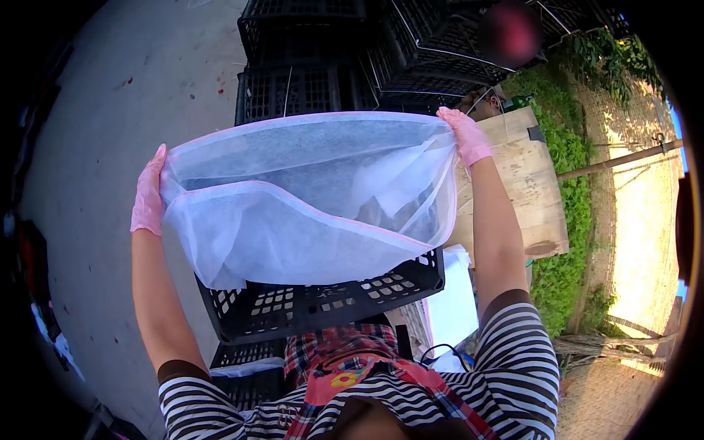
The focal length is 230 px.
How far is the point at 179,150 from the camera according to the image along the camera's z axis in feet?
0.976

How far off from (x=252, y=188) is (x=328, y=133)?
156 millimetres

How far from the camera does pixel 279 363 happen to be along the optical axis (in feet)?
2.181

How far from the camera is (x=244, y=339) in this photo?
34.9cm

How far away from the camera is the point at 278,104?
31.98 inches

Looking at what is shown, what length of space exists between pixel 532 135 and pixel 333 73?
1028 millimetres

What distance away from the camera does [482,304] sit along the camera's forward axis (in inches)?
9.78

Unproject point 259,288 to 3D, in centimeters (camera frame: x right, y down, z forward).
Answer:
(-26.5, 17.5, 60.6)

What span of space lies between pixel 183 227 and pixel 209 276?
9.5cm

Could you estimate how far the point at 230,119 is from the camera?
104.6cm

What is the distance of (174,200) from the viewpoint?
0.286 m

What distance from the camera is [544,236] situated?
0.809 m

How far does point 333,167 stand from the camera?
17.13 inches

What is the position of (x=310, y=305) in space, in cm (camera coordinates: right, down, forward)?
(-8.4, 16.4, 45.8)

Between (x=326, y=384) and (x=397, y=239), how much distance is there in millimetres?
252

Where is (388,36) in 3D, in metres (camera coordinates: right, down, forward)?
(0.139, -0.682, 0.574)

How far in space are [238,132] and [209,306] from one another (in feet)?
1.018

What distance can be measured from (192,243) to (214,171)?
12.4 cm
